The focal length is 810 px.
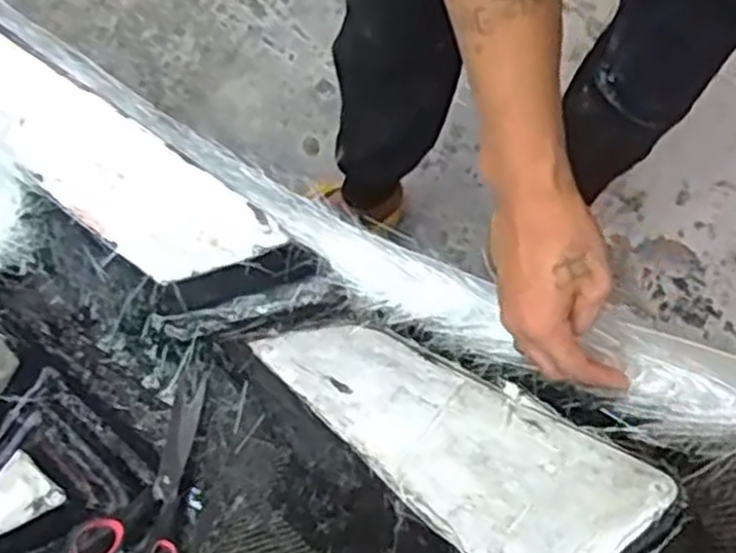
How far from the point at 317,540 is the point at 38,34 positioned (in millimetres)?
637

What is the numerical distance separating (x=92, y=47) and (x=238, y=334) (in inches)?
26.69

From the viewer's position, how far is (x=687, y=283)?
42.87 inches

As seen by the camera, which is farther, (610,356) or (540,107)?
(610,356)

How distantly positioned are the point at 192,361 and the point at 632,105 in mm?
483

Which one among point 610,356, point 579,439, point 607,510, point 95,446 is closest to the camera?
point 607,510

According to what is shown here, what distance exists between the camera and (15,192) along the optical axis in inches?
31.58

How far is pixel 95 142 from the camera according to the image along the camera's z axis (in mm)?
797

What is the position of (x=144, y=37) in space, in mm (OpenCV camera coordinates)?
(-340, -355, 1249)

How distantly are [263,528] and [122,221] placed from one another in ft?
1.070

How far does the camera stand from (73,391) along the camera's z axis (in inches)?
29.70

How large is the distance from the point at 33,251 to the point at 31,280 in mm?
29

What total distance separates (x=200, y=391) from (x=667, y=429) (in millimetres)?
427

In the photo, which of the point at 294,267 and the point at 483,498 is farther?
the point at 294,267

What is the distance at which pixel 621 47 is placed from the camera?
0.753 m

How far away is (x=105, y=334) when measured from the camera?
0.798 meters

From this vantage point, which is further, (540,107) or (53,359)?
(53,359)

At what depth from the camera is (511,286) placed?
510mm

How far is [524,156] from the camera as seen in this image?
0.468 metres

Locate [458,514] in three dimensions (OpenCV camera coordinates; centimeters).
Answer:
(5.5, 14.6, 48.0)

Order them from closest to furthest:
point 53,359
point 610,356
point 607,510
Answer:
point 607,510
point 610,356
point 53,359

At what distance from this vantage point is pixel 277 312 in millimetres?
782

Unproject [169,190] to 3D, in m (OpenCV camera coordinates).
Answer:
(-0.188, -0.078, 0.766)
